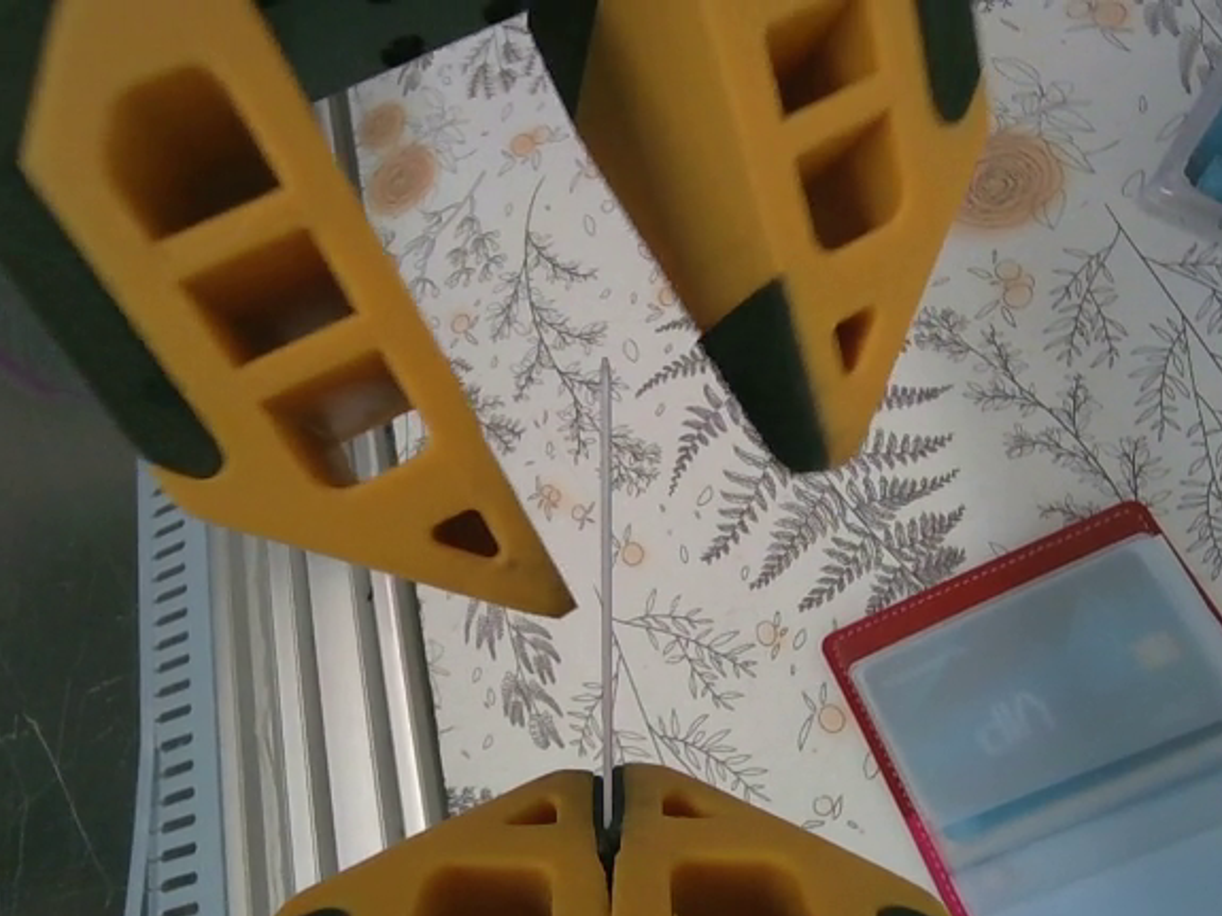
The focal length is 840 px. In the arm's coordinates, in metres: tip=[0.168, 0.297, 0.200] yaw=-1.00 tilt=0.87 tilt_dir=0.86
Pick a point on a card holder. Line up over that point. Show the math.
Card holder: at (1074, 727)
Spot straight below the gripper: (808, 821)
Error right in the image ≈ 0.076 m
Error up in the image ≈ 0.024 m
Image right, in the arm's axes = (cos(yaw), sin(yaw)) = (cos(-1.00), sin(-1.00)) = (0.540, -0.841)
Image up, in the arm's axes = (-sin(yaw), cos(yaw)) = (0.841, 0.540)
Move = error right × image right + error up × image up = 0.076 × (0.540, -0.841) + 0.024 × (0.841, 0.540) = (0.061, -0.051) m
Target = tip + move = (0.168, 0.297) + (0.061, -0.051) = (0.229, 0.246) m
Distance to move = √(0.061² + (-0.051)²) = 0.080 m
Lined up already (within 0.02 m)? 0.080 ≥ 0.02, so no
